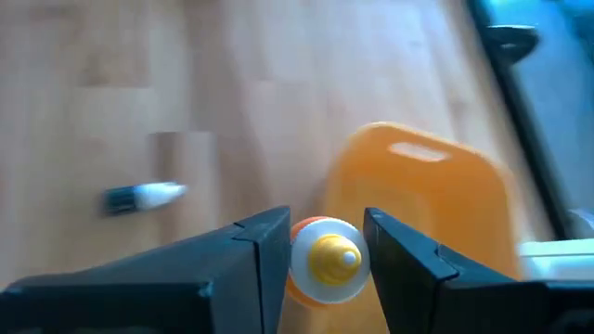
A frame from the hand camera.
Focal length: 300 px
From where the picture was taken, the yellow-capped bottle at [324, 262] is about 90 mm away.
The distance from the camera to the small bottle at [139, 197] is 203 mm.
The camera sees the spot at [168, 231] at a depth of 215 mm.
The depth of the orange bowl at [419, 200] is 292 mm.
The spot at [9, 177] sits 193 mm from the camera.
